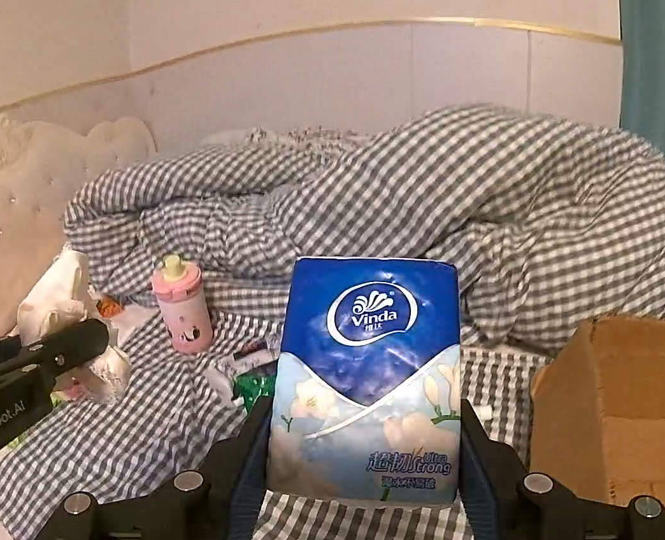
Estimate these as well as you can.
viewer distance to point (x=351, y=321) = 11.0 cm
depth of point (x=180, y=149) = 169.7 cm
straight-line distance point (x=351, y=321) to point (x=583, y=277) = 46.1 cm
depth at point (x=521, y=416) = 42.6 cm
